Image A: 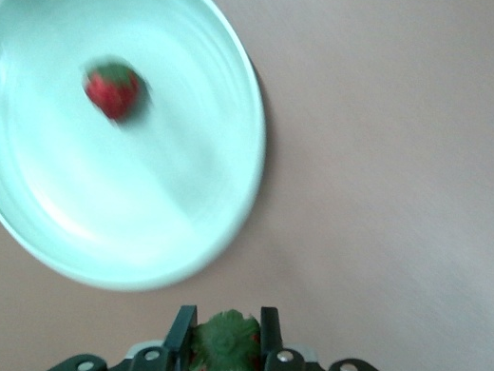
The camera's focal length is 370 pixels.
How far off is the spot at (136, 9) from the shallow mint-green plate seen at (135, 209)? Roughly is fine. Roughly 0.13 metres
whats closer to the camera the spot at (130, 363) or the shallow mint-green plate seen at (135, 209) The spot at (130, 363)
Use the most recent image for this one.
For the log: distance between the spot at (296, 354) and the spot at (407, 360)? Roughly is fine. Roughly 0.16 metres
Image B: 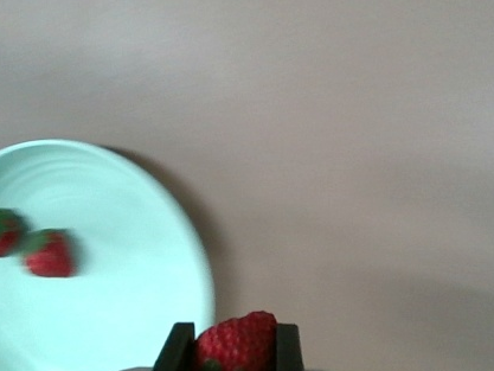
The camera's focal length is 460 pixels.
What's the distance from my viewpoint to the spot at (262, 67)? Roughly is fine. Roughly 0.29 metres
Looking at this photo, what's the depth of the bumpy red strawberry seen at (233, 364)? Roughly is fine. Roughly 0.14 metres
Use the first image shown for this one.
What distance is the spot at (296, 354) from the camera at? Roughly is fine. Roughly 0.12 metres
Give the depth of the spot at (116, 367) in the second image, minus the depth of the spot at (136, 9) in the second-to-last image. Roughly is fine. 0.10 metres
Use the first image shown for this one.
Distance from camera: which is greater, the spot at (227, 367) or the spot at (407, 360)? The spot at (407, 360)
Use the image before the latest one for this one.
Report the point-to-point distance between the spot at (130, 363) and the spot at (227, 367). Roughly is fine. Roughly 0.03 metres
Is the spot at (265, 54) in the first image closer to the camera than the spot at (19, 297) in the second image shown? Yes
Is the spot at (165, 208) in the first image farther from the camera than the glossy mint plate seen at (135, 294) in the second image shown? No
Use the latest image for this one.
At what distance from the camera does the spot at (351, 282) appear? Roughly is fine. Roughly 0.29 metres
